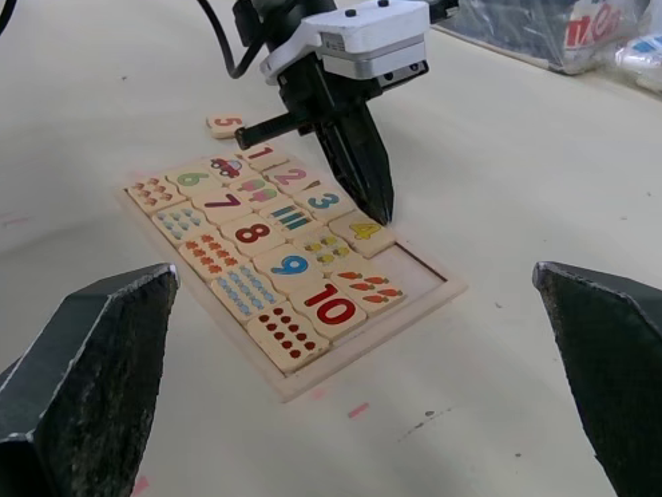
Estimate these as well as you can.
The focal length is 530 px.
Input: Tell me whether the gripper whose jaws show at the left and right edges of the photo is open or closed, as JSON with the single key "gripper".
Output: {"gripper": "open"}
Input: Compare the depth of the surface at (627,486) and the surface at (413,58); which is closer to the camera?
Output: surface at (627,486)
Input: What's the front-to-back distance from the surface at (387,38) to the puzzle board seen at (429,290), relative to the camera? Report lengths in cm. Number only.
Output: 4.9
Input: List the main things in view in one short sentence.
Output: A wooden number puzzle, a loose puzzle piece, a black and white robot gripper with a cable, some plastic-wrapped items and the dark jaws of the camera's own gripper are on or above a pale table.
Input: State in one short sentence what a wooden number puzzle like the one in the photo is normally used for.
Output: It is normally used to help young children learn numbers and counting by fitting the pieces together.
